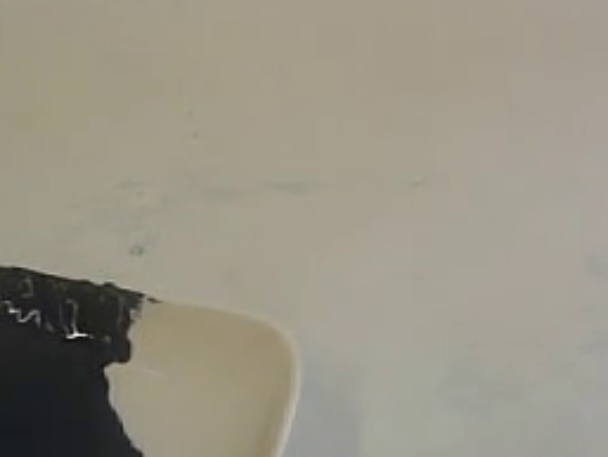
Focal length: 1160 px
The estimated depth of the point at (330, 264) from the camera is 17.7in.
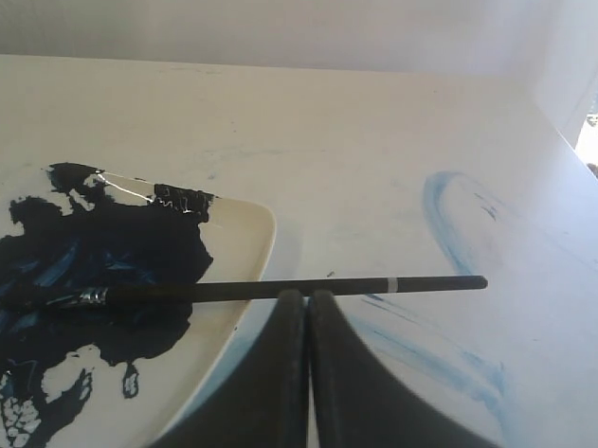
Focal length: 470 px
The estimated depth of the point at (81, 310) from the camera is 12.4in.
